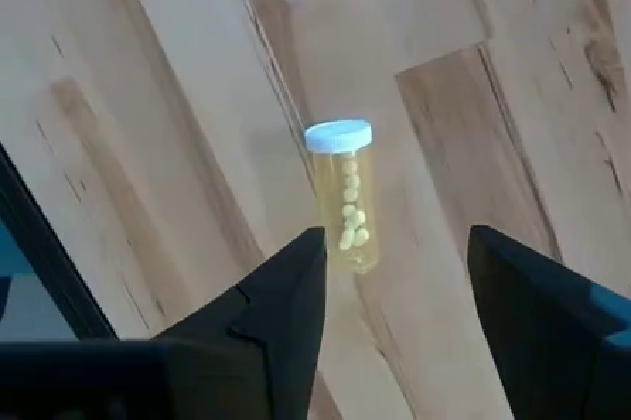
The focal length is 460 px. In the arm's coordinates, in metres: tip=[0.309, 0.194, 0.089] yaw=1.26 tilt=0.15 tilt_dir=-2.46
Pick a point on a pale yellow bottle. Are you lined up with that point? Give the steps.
Pale yellow bottle: at (338, 139)
Where the gripper would land: (414, 148)
Gap right in the image: about -0.030 m
Gap up in the image: about 0.006 m
Image right, in the arm's axes = (cos(yaw), sin(yaw)) = (cos(1.26), sin(1.26)) = (0.306, 0.952)
Image up, in the arm's axes = (-sin(yaw), cos(yaw)) = (-0.952, 0.306)
Move = gap right * image right + gap up * image up = -0.030 * (0.306, 0.952) + 0.006 * (-0.952, 0.306) = (-0.015, -0.027) m
New position = tip + move = (0.309, 0.194) + (-0.015, -0.027) = (0.294, 0.167) m
Length of the move = sqrt((-0.015)^2 + (-0.027)^2) = 0.031 m
Lined up (within 0.02 m)? 0.031 >= 0.02, so no
